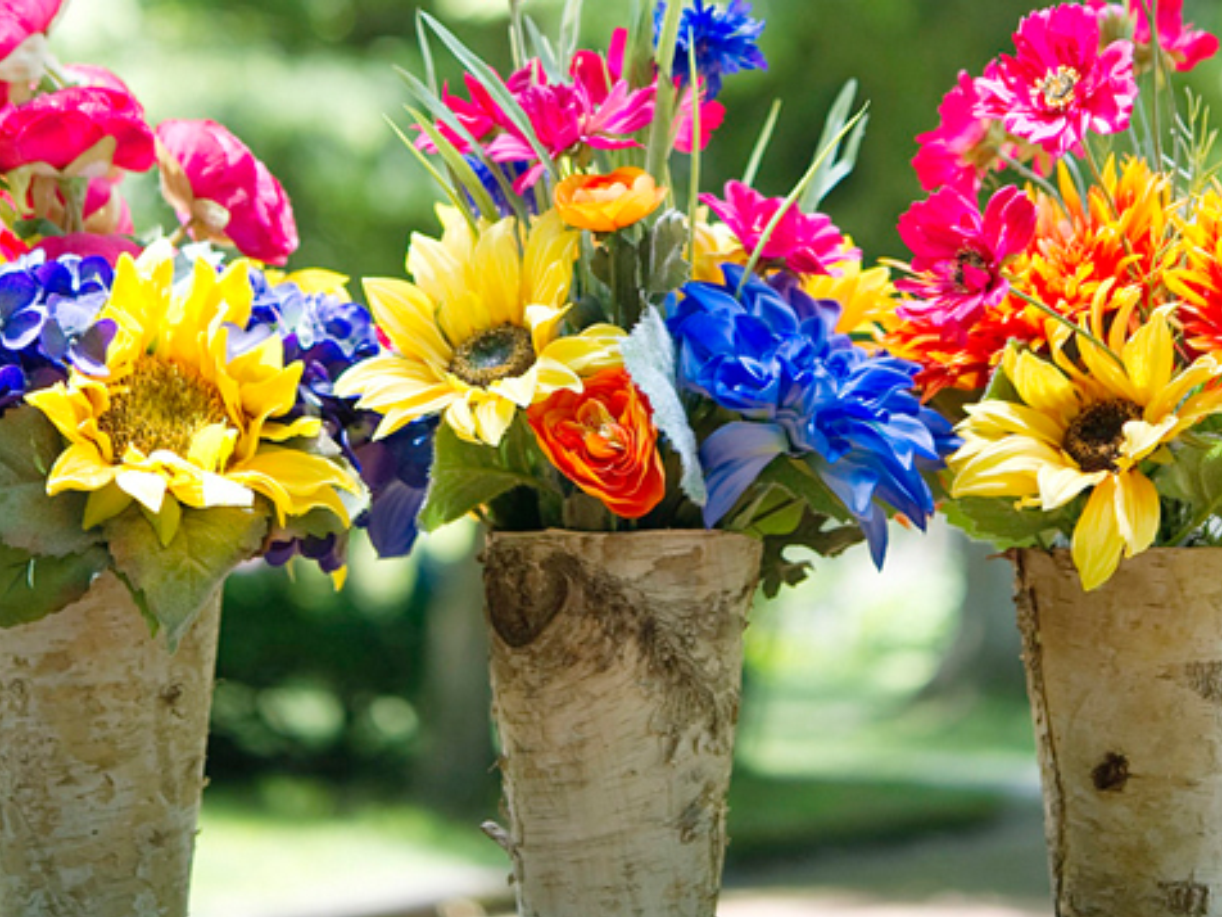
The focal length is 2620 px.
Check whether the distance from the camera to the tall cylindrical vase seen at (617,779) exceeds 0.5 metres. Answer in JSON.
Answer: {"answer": true}
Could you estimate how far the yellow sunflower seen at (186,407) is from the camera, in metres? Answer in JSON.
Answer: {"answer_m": 1.090}
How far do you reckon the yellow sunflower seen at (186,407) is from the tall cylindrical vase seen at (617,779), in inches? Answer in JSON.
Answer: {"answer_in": 9.5}
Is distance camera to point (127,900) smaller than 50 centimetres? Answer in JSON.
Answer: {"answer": false}
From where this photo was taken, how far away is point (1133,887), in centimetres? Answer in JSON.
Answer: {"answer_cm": 114.2}
